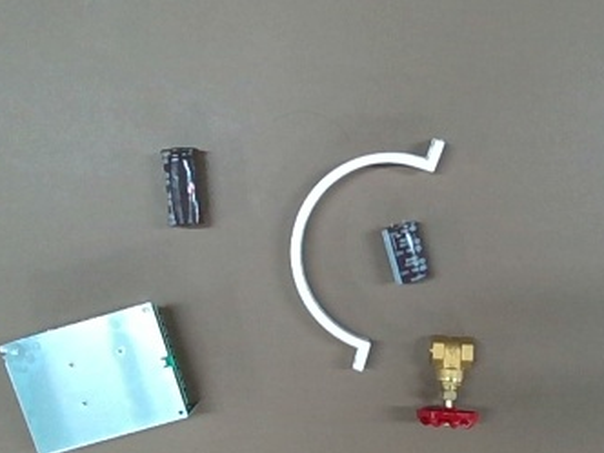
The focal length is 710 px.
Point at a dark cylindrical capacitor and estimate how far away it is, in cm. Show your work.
Pixel: (401, 237)
Edge pixels: (398, 222), (413, 282)
Size in the image = sqrt((413 - 398)^2 + (282 - 222)^2) = 62 px
Actual size ≈ 5.0 cm
Distance = focal length * actual size / size in the image = 710 * 5.0 / 62 = 57.3 cm
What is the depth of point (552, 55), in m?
0.573
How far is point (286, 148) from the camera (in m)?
0.581
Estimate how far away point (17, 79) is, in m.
0.571
